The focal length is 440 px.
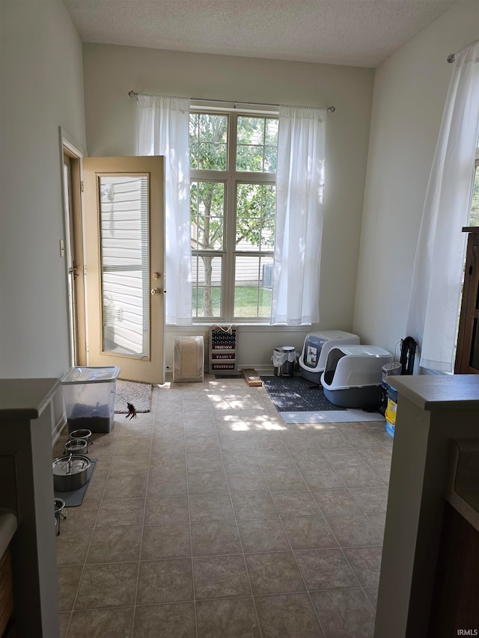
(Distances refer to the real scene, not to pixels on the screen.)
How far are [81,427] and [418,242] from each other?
291 cm

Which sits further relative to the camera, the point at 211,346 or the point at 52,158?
the point at 211,346

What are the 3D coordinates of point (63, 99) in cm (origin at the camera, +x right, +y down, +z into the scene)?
(-131, -164, 326)

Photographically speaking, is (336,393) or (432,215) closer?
(432,215)

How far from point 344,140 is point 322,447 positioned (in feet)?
10.2

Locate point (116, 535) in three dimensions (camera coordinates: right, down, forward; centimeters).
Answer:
(-60, 105, 210)

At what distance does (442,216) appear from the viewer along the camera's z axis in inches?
120

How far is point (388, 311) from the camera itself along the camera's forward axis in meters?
4.06

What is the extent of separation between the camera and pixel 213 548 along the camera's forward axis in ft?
6.70

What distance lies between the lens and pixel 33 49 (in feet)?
8.34

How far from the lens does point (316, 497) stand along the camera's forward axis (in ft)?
8.13

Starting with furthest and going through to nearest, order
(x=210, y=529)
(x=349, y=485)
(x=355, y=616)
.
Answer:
(x=349, y=485), (x=210, y=529), (x=355, y=616)

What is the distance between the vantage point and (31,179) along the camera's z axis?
2.52 m

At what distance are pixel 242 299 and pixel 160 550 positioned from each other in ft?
9.81

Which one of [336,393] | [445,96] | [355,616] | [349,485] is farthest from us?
[336,393]

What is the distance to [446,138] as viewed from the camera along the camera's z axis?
306 centimetres

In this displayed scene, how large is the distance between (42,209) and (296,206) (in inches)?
97.7

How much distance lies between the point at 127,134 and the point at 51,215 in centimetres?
163

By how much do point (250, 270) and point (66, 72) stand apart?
2.38 meters

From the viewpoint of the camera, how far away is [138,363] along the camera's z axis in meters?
4.13

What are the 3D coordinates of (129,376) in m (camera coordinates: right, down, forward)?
(-1.06, 0.55, 4.18)

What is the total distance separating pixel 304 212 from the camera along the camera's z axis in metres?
4.39

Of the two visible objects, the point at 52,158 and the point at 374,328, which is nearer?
the point at 52,158
